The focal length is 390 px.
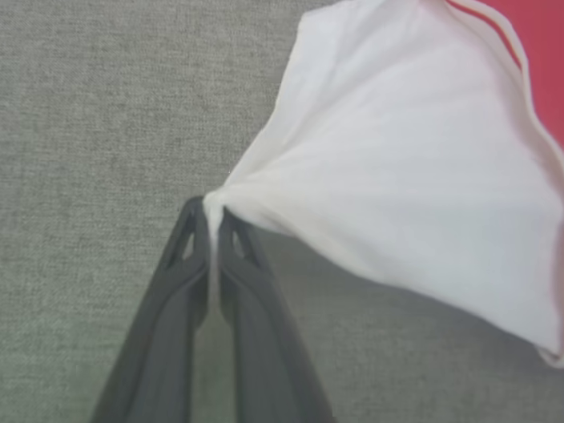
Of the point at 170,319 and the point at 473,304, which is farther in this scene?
the point at 473,304

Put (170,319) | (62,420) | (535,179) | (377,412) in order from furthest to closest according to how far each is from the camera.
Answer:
1. (535,179)
2. (377,412)
3. (62,420)
4. (170,319)

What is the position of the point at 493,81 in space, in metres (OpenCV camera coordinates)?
(0.090, -0.056, 0.173)

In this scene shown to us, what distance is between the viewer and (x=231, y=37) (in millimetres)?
163

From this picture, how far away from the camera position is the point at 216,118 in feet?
0.48

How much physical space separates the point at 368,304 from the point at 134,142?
3.95 inches

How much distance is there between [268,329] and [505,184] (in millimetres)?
127

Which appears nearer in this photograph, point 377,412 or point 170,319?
point 170,319

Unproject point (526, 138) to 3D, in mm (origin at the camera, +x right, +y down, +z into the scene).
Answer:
(98, -30, 166)

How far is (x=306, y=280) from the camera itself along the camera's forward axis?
0.447 ft

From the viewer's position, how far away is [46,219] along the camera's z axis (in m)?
0.12

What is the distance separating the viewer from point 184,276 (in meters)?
0.08

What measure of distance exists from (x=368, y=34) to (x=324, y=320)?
116mm

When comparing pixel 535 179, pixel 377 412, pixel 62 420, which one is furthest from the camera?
pixel 535 179

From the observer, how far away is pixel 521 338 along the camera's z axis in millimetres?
146

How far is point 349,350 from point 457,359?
0.120 ft

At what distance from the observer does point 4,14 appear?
14.7 cm

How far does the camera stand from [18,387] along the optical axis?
108 millimetres

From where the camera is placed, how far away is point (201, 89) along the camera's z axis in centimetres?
15.1

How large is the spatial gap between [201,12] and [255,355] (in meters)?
0.15

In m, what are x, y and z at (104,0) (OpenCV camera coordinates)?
(-0.079, -0.095, 0.159)

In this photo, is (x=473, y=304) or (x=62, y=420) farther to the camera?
(x=473, y=304)

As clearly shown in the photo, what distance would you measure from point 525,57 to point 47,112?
0.20 meters
